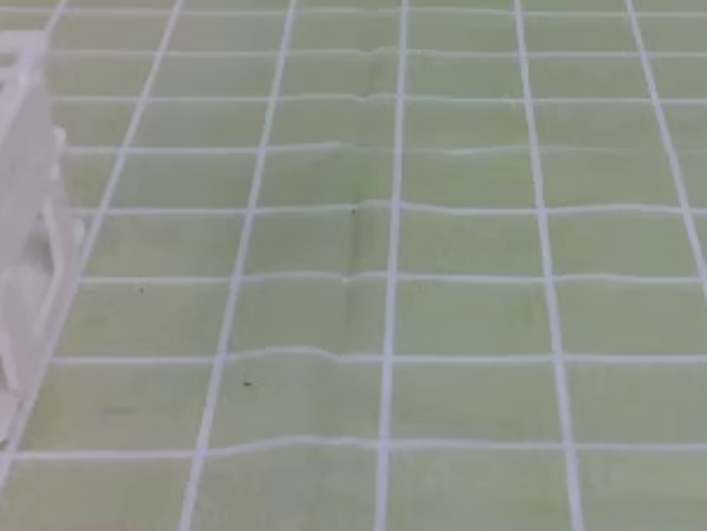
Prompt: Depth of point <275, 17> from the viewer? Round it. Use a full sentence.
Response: The distance between the lens and point <275, 17> is 59 centimeters.

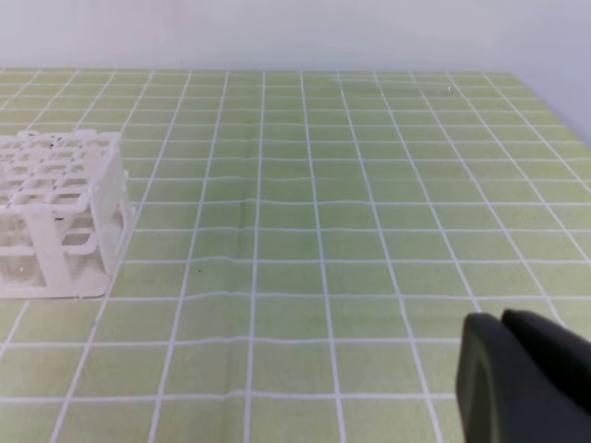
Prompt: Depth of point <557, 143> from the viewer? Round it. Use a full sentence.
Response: The distance between the lens and point <557, 143> is 56 centimeters.

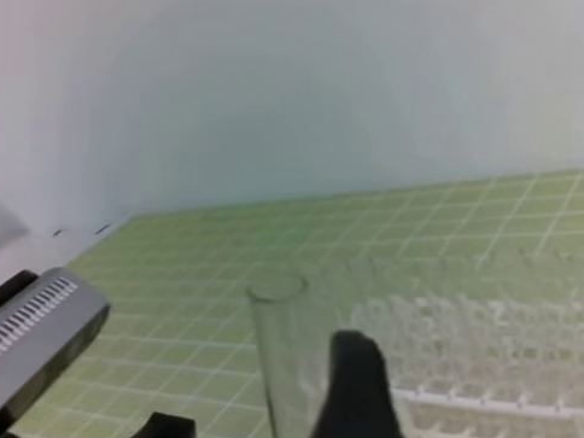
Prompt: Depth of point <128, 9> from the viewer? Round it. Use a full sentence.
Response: The distance between the lens and point <128, 9> is 103 centimeters.

